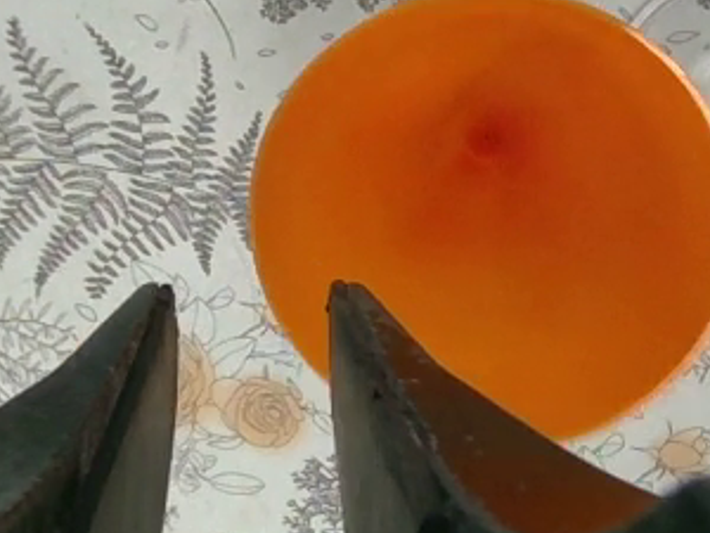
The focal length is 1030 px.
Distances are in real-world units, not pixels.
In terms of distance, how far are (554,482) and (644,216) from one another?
109 millimetres

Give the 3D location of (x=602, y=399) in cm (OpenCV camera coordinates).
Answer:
(4.2, 2.3, 18.5)

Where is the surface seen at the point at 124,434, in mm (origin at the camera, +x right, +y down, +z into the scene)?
(-22, 16, 97)

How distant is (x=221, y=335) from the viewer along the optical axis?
0.37 m

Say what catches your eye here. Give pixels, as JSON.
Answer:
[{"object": "orange glass", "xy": [498, 195]}]

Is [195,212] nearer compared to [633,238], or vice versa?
[633,238]

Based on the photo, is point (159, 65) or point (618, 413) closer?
point (618, 413)

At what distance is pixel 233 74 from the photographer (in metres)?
0.35

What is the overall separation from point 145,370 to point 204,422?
0.27 meters

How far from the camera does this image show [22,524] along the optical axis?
2.65 inches

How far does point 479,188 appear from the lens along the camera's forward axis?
0.20 metres

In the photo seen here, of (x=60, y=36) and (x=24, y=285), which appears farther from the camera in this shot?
(x=24, y=285)

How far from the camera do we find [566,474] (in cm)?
8.4

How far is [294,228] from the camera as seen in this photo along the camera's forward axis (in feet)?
0.62

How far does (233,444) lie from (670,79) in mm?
249

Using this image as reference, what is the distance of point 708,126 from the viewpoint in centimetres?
17.0

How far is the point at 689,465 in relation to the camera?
0.36m

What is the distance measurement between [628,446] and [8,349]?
0.23 metres
